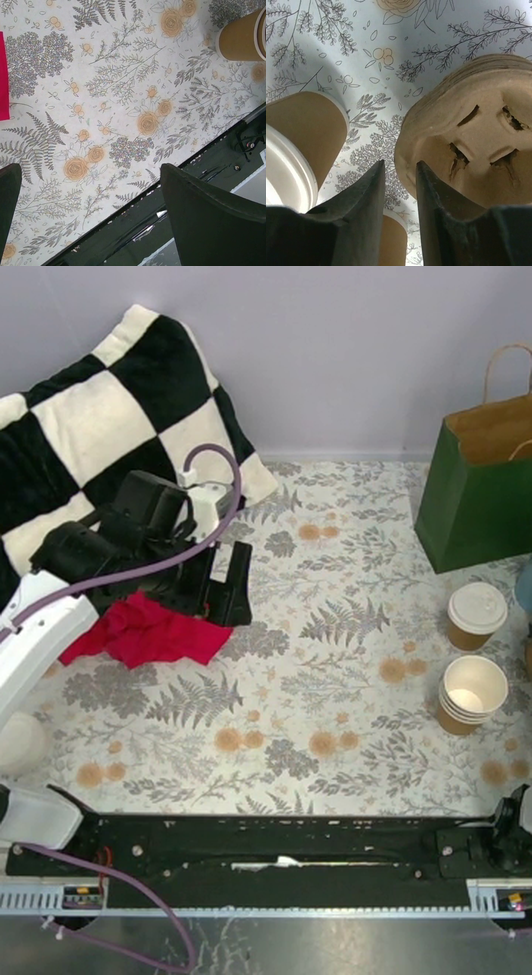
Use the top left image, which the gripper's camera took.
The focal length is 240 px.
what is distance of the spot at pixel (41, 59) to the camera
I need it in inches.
13.0 inches
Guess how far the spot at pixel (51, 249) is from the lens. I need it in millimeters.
391 millimeters
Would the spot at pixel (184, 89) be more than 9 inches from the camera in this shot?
yes
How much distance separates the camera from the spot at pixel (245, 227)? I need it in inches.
2.9 inches
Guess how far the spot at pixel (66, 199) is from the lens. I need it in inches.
15.2 inches
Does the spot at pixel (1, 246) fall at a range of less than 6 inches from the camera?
yes
